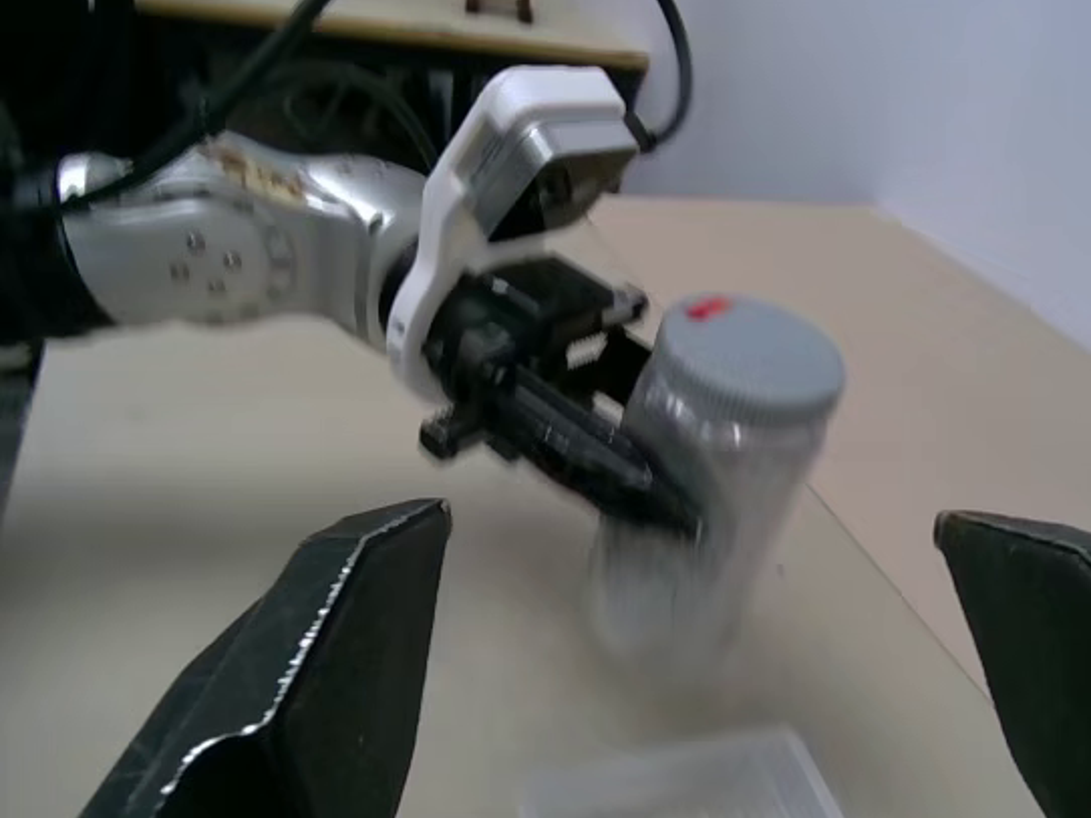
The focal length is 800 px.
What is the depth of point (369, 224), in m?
0.264
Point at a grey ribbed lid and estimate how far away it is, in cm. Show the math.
Location: (749, 361)
Edge pixels: (654, 347), (843, 374)
Span in pixels = √((843 - 654)² + (374 - 347)²) = 191 px
Physical span ≈ 5.6 cm
Depth = focal length × physical span / span in pixels = 800 × 5.6 / 191 = 23.5 cm
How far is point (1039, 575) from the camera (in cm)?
8.1
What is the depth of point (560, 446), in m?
0.232
